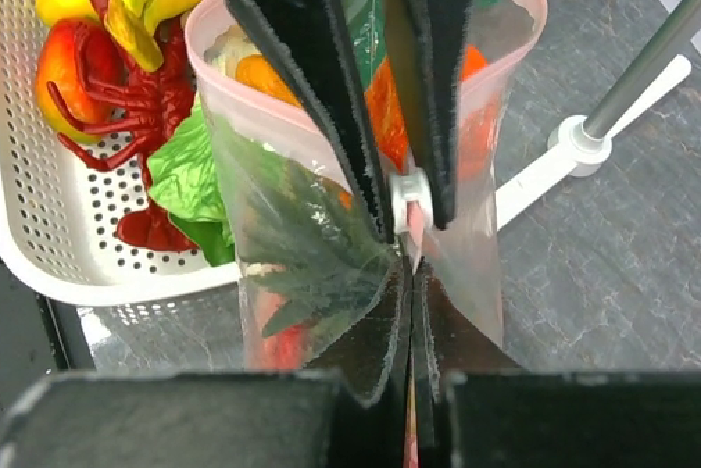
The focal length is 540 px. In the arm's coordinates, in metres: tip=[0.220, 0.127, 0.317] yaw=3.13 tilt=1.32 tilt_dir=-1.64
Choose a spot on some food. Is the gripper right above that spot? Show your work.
Food: at (79, 46)
Going straight down, the gripper lands at: (413, 279)
Offset right in the image ≈ -0.211 m
Offset up in the image ≈ 0.243 m
Image right, in the arm's axes = (cos(yaw), sin(yaw)) = (cos(3.13), sin(3.13)) = (-1.000, 0.012)
Image up, in the arm's axes = (-sin(yaw), cos(yaw)) = (-0.012, -1.000)
Move = offset right · image right + offset up · image up = -0.211 · (-1.000, 0.012) + 0.243 · (-0.012, -1.000) = (0.208, -0.246) m
Goal = tip + move = (0.220, 0.127) + (0.208, -0.246) = (0.428, -0.119) m
Distance to move = √(0.208² + (-0.246)²) = 0.322 m
Lined up (within 0.02 m)? 0.322 ≥ 0.02, so no
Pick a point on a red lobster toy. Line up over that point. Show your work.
Red lobster toy: at (156, 99)
Going straight down, the gripper lands at: (413, 279)
Offset right in the image ≈ -0.155 m
Offset up in the image ≈ 0.217 m
Image right, in the arm's axes = (cos(yaw), sin(yaw)) = (cos(3.13), sin(3.13)) = (-1.000, 0.012)
Image up, in the arm's axes = (-sin(yaw), cos(yaw)) = (-0.012, -1.000)
Move = offset right · image right + offset up · image up = -0.155 · (-1.000, 0.012) + 0.217 · (-0.012, -1.000) = (0.152, -0.219) m
Goal = tip + move = (0.220, 0.127) + (0.152, -0.219) = (0.372, -0.092) m
Distance to move = √(0.152² + (-0.219)²) = 0.267 m
Lined up to begin with (within 0.02 m)? 0.267 ≥ 0.02, so no
